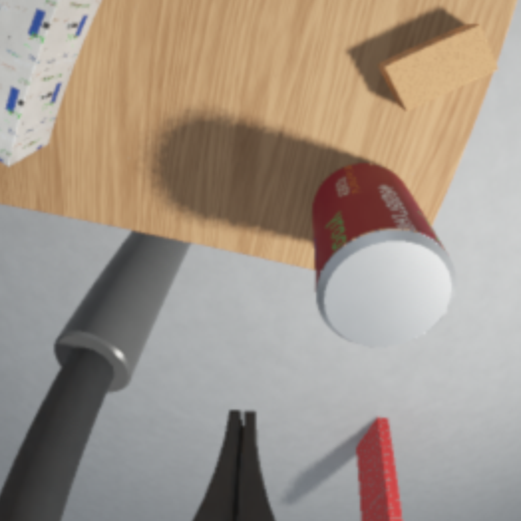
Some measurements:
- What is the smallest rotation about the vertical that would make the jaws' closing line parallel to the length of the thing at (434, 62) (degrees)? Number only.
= 32
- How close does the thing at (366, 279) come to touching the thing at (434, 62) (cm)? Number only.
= 4.4
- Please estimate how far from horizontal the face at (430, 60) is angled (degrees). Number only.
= 1
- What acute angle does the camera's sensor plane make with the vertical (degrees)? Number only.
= 58
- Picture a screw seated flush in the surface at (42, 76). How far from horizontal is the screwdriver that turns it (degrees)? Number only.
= 1
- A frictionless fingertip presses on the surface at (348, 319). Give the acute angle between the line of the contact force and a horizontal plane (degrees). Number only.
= 90
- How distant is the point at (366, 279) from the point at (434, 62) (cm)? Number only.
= 14.1
